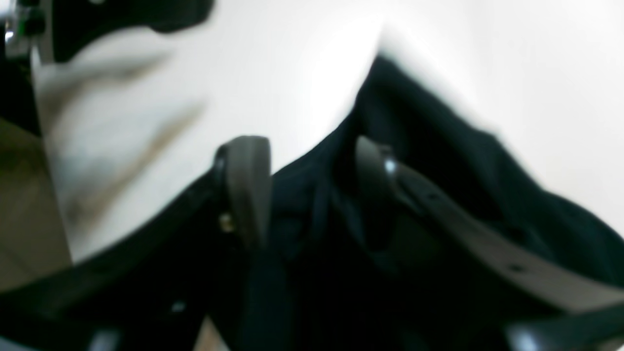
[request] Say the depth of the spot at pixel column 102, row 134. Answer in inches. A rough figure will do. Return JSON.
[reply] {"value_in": 9}
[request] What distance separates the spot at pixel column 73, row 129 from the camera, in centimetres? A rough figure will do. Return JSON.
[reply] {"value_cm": 22}
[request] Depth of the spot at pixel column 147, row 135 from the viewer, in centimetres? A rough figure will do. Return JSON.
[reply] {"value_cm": 22}
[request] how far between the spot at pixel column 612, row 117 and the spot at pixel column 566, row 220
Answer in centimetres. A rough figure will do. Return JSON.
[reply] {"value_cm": 11}
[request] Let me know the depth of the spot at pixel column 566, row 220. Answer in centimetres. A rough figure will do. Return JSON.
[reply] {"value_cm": 18}
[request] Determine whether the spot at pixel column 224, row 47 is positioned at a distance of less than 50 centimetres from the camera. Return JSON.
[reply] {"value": true}
